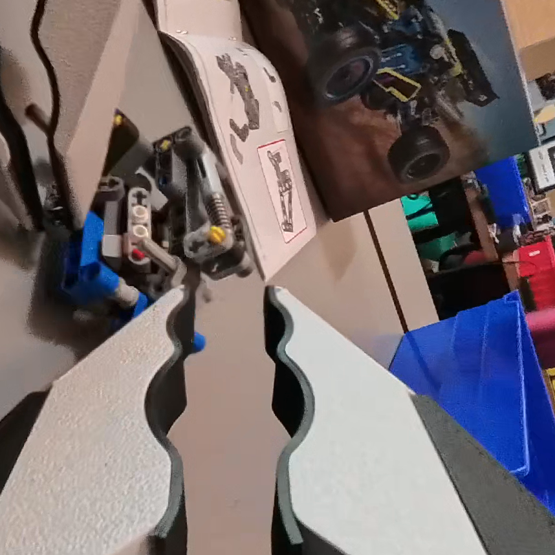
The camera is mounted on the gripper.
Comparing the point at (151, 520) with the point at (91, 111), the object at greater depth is the point at (91, 111).
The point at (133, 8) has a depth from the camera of 13.1 cm.
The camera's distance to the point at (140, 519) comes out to 6.6 cm.
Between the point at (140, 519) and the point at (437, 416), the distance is 5.2 cm.
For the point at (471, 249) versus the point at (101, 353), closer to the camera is the point at (101, 353).
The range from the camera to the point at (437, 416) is 9.0 cm.
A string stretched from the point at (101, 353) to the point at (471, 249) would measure 258.8 cm.
